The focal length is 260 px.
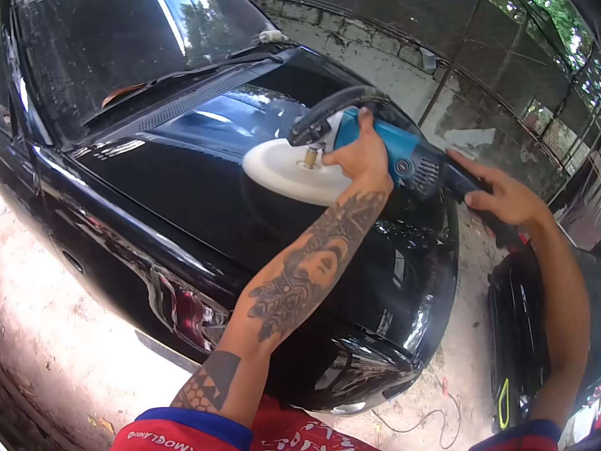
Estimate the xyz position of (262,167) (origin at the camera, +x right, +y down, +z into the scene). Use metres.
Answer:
(-0.062, -0.096, 0.419)

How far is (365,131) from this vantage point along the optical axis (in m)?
0.326

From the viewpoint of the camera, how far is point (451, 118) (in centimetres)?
212.3

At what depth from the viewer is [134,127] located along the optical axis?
1.390ft

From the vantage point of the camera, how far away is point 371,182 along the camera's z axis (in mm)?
304

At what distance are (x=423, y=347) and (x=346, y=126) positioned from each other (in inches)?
21.74

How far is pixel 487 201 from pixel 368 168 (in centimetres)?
16.9

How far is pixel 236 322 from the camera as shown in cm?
25.8

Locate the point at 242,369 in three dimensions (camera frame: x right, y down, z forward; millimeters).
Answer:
(-50, 134, 208)

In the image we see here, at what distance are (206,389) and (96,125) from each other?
0.536 metres

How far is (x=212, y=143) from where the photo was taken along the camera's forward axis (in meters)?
0.461

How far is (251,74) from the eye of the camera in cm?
71.5

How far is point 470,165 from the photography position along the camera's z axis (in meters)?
0.294

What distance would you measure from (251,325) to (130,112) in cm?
51.2

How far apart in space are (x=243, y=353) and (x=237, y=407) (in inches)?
2.40

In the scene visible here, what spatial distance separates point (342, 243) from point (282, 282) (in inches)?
3.17

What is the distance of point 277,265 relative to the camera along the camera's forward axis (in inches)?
11.21

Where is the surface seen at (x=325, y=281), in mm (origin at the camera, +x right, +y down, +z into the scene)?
(29, 63, 287)
